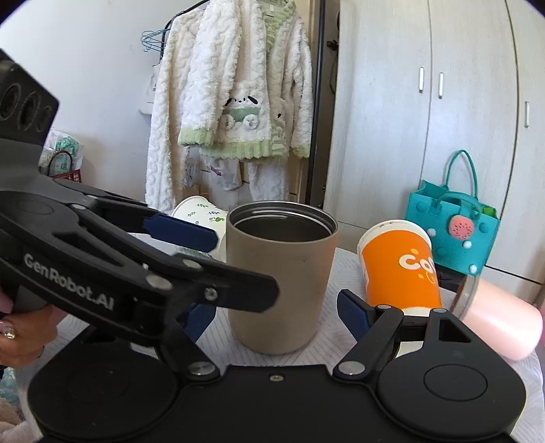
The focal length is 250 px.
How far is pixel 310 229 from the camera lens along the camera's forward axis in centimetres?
17.9

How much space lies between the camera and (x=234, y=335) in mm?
191

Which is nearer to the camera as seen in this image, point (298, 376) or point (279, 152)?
point (298, 376)

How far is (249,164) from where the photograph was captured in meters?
1.03

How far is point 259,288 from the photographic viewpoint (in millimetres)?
101

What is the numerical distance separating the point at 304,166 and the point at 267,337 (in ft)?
3.39

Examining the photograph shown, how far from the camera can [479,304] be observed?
6.72 inches

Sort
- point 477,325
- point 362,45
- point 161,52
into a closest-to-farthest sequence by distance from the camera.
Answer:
point 477,325 → point 362,45 → point 161,52

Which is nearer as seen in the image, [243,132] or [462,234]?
[462,234]

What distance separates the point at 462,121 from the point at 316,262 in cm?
86.0

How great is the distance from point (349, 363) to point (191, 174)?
153.1cm

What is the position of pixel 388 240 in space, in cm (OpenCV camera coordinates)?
(11.1, 0.4, 23.2)

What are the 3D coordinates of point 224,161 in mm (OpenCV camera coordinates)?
(-254, -378, 1214)

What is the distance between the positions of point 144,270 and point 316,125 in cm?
76.3

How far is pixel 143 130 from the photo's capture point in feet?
3.91

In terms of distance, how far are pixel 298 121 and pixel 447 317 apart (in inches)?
35.42

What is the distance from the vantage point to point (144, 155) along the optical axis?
4.110 feet

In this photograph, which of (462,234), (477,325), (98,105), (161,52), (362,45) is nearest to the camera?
(477,325)

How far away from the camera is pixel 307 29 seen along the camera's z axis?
801 millimetres

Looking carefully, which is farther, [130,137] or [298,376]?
[130,137]

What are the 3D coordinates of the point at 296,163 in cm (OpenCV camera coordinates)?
(9.5, -32.4, 108.8)

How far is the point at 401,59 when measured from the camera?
25.11 inches

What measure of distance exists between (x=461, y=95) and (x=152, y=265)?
37.96 inches
